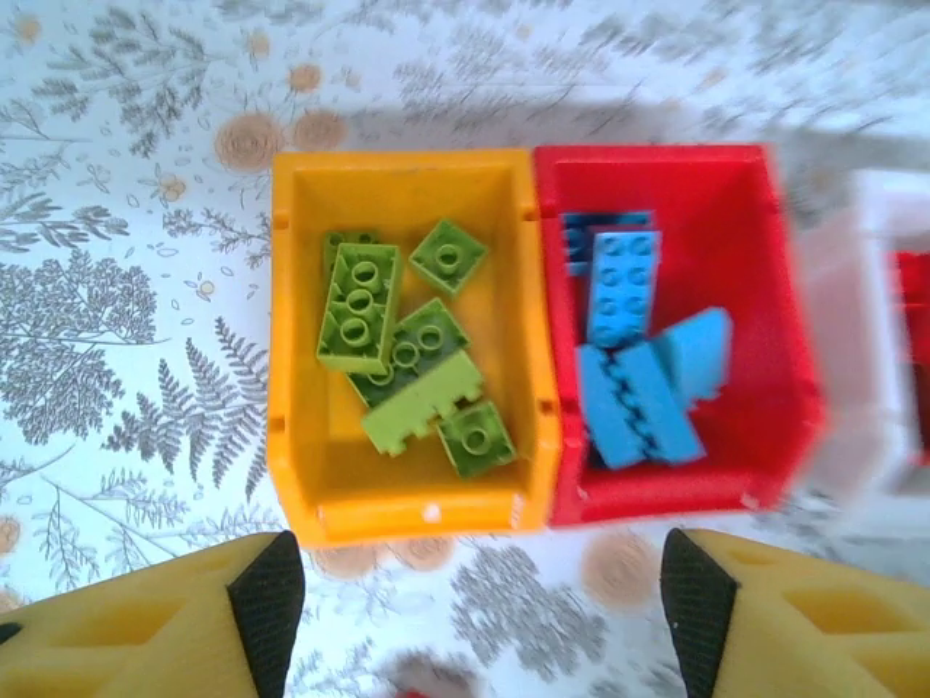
**In standard pixel coordinates, does the blue brick at (625, 255) have a larger x-coordinate than the long lime green brick at (364, 298)?**
yes

**In the camera's view, which way, left or right, should the blue brick at (625, 255) be pushed to move it away from the gripper?**
right

**Gripper yanks the long lime green brick at (364, 298) sideways, camera view: which way does it go, left or right?**
right

